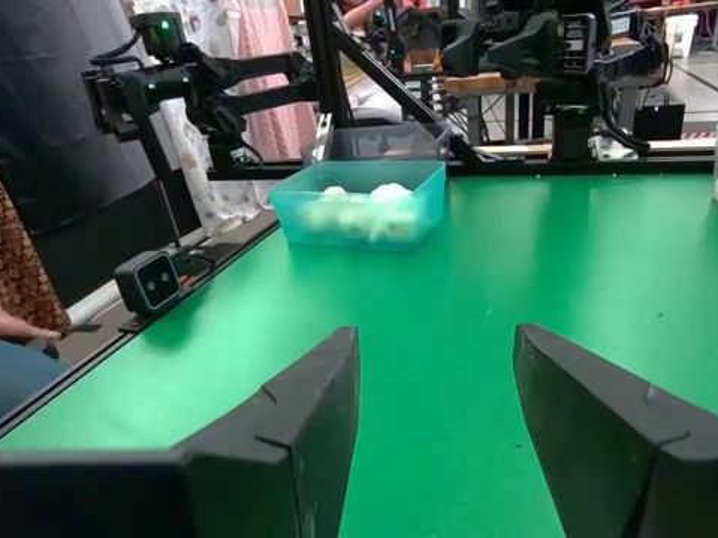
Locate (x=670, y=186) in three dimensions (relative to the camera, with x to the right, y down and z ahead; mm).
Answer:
(384, -102, 577)

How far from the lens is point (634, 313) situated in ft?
1.181

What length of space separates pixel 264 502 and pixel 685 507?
46 millimetres

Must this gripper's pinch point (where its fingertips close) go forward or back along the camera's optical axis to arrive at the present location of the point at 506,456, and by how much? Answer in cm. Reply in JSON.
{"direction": "forward", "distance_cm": 15.8}

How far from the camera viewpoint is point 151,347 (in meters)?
0.427

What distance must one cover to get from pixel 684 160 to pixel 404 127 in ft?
1.259

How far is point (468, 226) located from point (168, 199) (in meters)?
2.574

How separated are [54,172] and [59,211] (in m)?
0.174

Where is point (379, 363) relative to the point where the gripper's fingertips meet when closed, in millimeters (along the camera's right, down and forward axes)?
(-1, 51, 250)

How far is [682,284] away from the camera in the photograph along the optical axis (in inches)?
15.05

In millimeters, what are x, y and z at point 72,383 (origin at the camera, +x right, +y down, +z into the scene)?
(-227, 91, 396)

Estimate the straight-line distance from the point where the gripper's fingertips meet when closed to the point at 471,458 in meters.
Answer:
0.189

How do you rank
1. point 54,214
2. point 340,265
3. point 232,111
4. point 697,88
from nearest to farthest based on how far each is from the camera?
point 340,265 → point 232,111 → point 54,214 → point 697,88

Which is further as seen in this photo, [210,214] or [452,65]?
[210,214]

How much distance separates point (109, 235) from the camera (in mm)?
2534

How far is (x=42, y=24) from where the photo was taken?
2.191 metres

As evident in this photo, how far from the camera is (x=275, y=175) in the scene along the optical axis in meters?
0.907

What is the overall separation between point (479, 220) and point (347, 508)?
0.388 metres

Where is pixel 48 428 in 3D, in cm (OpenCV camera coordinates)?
(-21.7, 11.1, 35.0)

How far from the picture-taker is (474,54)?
0.543m

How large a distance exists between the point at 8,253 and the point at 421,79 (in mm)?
1919

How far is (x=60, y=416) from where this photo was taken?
1.181ft

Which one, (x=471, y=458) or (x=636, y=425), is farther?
(x=471, y=458)

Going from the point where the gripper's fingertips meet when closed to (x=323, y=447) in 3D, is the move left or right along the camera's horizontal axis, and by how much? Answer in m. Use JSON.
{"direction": "left", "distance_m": 0.021}

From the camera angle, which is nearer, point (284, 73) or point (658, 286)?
point (658, 286)

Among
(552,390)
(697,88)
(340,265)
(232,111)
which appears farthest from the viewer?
(697,88)

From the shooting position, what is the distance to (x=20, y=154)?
82.95 inches
